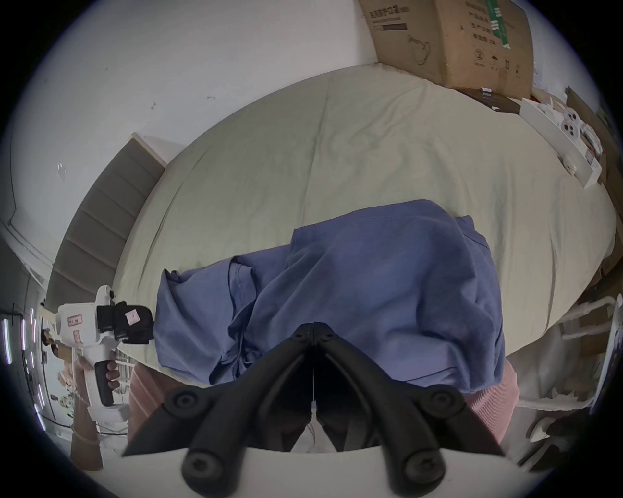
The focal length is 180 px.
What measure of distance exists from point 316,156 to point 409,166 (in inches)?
5.98

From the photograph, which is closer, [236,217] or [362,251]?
[362,251]

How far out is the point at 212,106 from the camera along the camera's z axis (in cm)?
74.4

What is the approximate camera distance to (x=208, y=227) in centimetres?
30.8

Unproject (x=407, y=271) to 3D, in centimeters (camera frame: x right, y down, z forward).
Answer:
(7.9, 1.8, 13.7)

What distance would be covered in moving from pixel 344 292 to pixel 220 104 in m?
1.18

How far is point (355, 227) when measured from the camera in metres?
0.19

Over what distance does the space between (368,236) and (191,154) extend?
0.92 m

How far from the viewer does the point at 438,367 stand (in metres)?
0.11

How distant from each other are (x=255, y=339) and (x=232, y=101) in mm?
1159

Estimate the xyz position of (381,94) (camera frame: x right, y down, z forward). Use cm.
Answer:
(18.1, -40.3, 34.6)

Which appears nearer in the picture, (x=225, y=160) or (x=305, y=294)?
(x=305, y=294)

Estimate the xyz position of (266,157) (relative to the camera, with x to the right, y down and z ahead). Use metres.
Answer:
(-0.095, -0.192, 0.348)

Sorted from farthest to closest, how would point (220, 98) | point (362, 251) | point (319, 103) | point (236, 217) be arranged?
point (220, 98)
point (319, 103)
point (236, 217)
point (362, 251)

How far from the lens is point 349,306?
0.502ft

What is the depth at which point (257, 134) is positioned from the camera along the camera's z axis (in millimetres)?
441

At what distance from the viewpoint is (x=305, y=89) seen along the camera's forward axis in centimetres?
56.0

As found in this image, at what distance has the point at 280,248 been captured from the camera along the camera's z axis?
21.7cm

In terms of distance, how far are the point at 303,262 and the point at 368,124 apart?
29.5 cm

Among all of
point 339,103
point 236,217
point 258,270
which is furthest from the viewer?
point 339,103

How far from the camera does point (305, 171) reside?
0.28 meters

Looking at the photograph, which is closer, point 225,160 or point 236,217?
point 236,217

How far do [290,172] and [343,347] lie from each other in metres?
0.28
